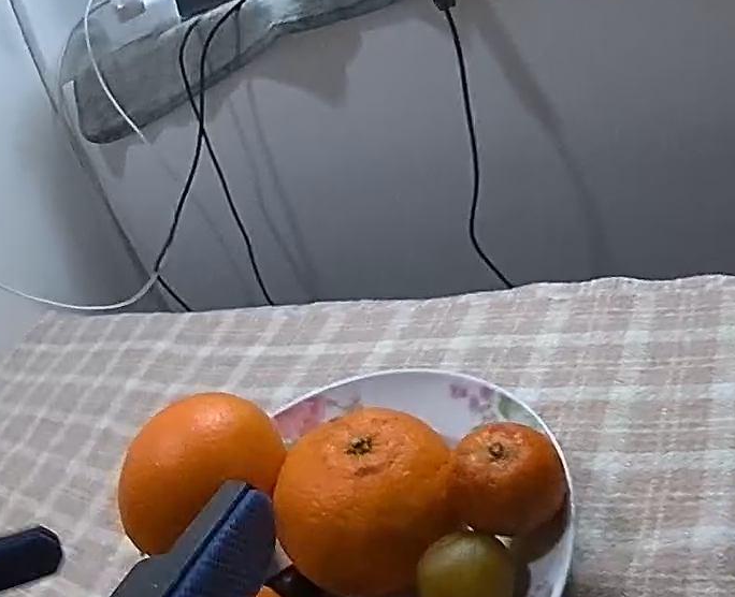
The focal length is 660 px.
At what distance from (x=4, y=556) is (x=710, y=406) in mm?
281

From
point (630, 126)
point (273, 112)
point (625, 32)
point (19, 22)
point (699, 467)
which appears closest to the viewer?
point (699, 467)

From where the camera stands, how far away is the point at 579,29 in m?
0.401

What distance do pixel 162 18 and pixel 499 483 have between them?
0.530 meters

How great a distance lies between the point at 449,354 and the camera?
34.7 centimetres

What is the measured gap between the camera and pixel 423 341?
0.366 m

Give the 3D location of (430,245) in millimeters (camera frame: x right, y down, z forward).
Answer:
(54, -46, 574)

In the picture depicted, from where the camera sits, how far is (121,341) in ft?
1.688

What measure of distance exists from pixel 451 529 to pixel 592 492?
0.066m

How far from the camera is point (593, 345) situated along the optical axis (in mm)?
309

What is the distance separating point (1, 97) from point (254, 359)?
1.502 feet

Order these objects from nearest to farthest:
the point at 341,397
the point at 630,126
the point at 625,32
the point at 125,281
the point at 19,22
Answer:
the point at 341,397, the point at 625,32, the point at 630,126, the point at 19,22, the point at 125,281

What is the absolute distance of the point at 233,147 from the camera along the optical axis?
60.3 centimetres

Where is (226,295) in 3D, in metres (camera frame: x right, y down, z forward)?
(-0.162, -0.003, 0.743)

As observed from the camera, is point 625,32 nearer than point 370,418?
No

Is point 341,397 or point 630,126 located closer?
point 341,397

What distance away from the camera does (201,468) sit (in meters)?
0.230

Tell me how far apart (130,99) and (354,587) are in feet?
1.780

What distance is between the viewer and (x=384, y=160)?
0.541 m

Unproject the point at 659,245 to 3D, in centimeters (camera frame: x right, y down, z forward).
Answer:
(22.3, -4.2, 47.3)

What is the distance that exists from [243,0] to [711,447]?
0.469m

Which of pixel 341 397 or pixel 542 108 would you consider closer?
pixel 341 397

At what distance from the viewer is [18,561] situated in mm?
192
